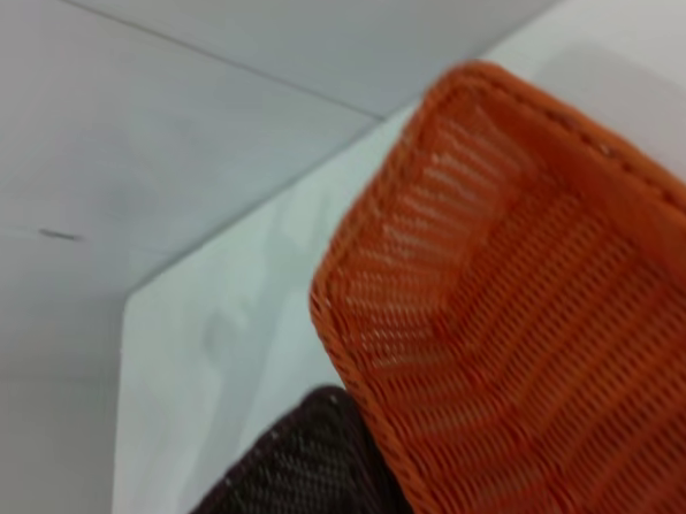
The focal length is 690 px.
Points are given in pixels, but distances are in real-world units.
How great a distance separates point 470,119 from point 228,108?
0.750 ft

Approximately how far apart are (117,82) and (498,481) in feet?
1.238

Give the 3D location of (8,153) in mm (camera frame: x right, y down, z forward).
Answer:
(-275, -85, 587)

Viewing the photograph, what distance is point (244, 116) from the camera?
0.576m

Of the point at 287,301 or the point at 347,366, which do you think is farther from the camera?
the point at 287,301

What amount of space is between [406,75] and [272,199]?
21.8 cm

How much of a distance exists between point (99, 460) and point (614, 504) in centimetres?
99.8

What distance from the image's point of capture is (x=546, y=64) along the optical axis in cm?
47.0

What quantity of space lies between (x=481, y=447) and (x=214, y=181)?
1.258ft

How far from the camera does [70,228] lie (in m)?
0.726

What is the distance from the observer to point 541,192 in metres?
0.436

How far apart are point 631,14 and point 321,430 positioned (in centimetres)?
32.3

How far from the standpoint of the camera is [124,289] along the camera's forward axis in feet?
2.934

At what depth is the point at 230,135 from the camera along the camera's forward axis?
59.8 centimetres

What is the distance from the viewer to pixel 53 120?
551mm

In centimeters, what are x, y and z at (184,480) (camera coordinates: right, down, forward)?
(-16.3, 23.1, 72.6)

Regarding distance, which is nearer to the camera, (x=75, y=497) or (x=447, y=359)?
(x=447, y=359)

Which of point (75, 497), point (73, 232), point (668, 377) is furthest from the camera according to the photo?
point (75, 497)

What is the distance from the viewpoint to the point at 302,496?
19.81 inches

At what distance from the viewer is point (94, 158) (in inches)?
23.97

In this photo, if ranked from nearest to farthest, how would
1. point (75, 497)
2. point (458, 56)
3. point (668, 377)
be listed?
point (668, 377) < point (458, 56) < point (75, 497)

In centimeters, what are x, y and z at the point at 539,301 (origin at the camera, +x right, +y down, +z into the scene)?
(12.1, 2.8, 42.7)

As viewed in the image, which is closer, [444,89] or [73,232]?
[444,89]
